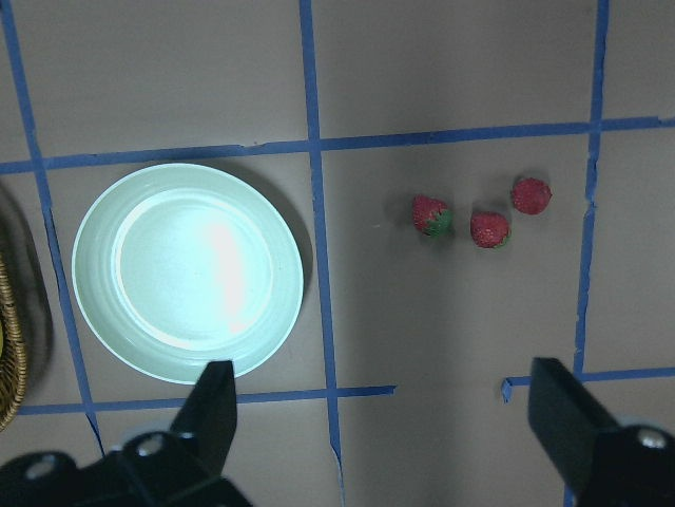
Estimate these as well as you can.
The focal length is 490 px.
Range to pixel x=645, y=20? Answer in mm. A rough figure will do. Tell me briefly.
Estimated at 398 millimetres.

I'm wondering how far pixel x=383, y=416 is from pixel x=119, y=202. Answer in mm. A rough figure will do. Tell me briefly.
roughly 317 millimetres

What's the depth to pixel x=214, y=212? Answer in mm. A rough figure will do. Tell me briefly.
I'd estimate 430 millimetres.

